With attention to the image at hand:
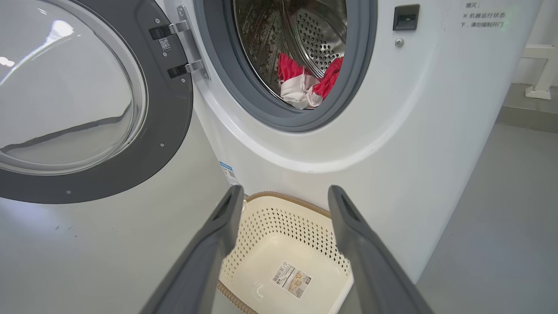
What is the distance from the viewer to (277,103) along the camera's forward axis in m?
0.468

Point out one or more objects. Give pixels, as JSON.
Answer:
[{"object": "perforated steel drum", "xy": [318, 39]}]

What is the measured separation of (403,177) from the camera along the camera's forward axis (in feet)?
0.945

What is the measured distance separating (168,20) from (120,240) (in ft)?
2.272

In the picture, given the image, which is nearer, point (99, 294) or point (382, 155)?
point (382, 155)

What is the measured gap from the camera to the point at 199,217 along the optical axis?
72.3cm

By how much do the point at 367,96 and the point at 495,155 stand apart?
72.3 centimetres

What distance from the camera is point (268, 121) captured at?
1.437 feet

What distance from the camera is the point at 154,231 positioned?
0.714 metres

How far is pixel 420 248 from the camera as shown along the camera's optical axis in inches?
13.52

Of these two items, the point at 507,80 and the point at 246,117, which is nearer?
the point at 507,80

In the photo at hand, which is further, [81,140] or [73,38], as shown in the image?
[81,140]

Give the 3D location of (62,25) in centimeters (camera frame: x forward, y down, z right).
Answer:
(32.8, -24.7, -35.7)

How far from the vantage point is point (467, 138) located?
210 mm

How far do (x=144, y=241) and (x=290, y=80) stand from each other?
668 millimetres

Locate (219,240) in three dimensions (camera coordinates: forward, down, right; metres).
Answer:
(0.076, 0.024, -0.021)

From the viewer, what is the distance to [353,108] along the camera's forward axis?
29.9cm

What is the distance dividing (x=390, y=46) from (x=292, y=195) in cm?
35.6
